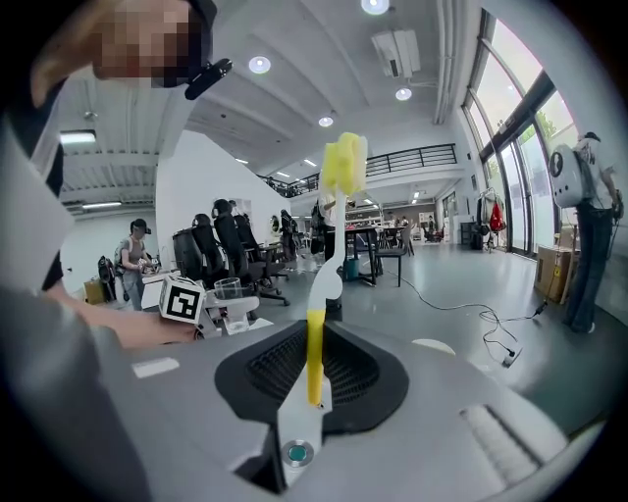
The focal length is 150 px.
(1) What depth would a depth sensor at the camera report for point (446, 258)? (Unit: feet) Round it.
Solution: Roughly 8 ft from the viewpoint.
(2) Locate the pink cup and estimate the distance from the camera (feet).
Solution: I don't see the pink cup anywhere in the frame.
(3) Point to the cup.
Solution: (227, 286)
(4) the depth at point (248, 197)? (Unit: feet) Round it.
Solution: Close to 12 ft.
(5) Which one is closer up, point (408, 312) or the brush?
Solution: I'd say the brush.
